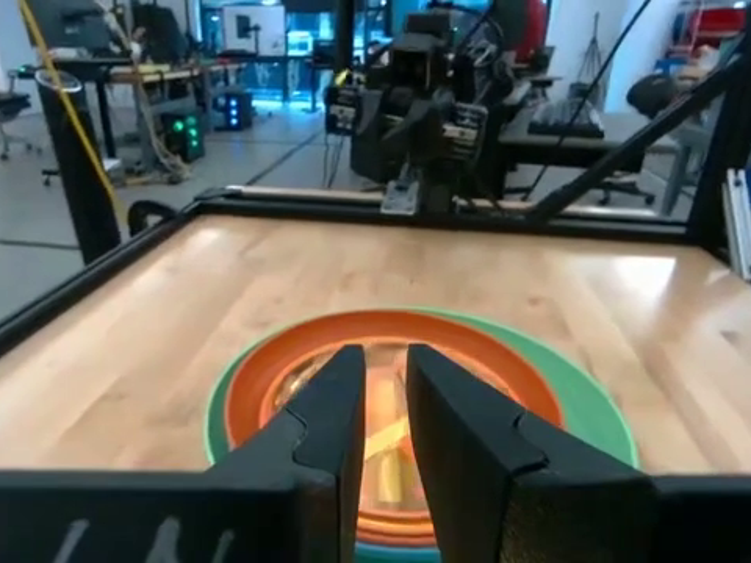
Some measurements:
> Please say if the orange plate at (287, 358) is on the left or right of the tool. Answer in JSON.
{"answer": "left"}
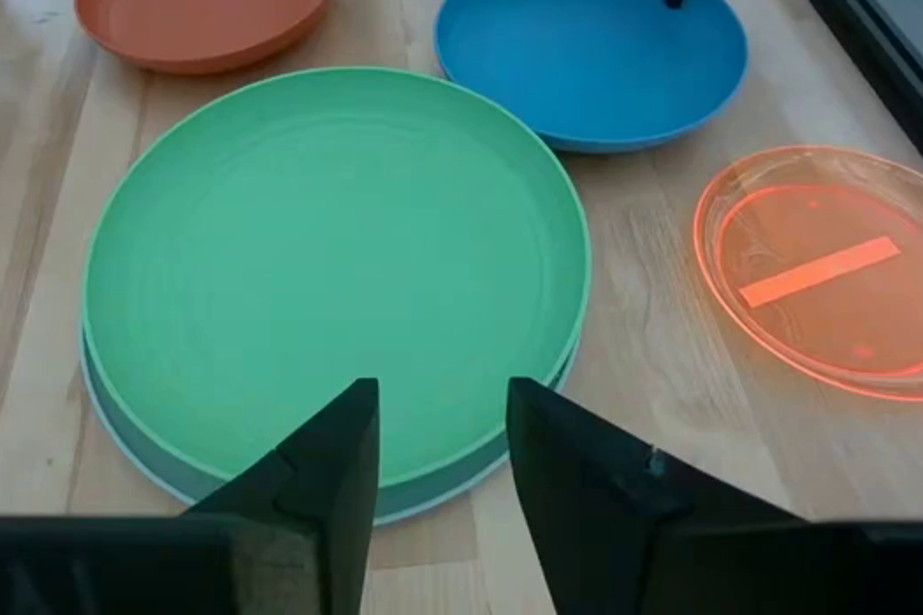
> Please say if the green plate at (341, 239) is on the left or right of the tool. Answer in JSON.
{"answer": "left"}
